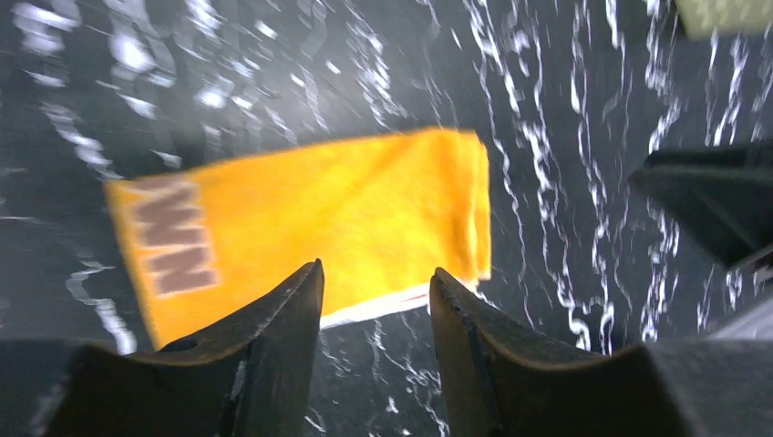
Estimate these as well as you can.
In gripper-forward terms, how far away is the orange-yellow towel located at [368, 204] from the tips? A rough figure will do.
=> Approx. 110 mm
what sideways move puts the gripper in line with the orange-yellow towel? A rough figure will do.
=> 7 mm to the left
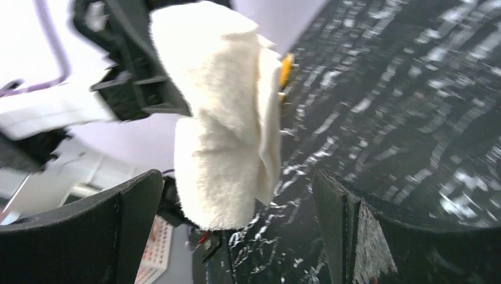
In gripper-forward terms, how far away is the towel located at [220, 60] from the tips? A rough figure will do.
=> Approx. 59 mm
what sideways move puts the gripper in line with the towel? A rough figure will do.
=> 10 mm to the left
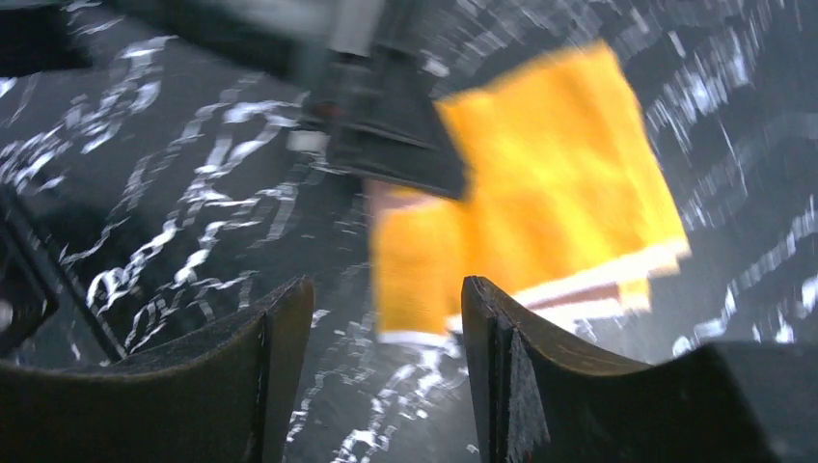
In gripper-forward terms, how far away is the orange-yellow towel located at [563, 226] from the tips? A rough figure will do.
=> Approx. 69 mm
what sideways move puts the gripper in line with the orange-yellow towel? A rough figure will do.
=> 95 mm to the right
